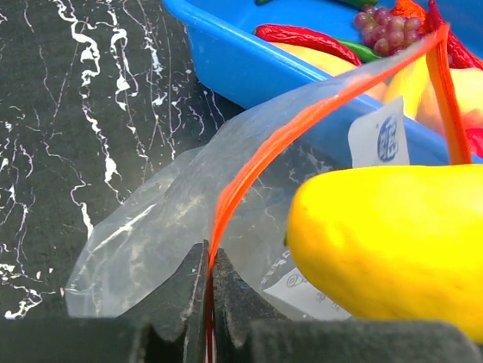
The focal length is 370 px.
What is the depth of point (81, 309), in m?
0.34
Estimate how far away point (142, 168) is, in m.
0.40
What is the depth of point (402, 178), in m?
0.12
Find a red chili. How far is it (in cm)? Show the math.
Location: (290, 34)
Opposite edges: (258, 27), (353, 52)
Span in pixels = √((353 - 258)² + (52 - 27)²) = 98 px
Real span ≈ 11.7 cm
Distance = focal length × real span / span in pixels = 370 × 11.7 / 98 = 44.2 cm
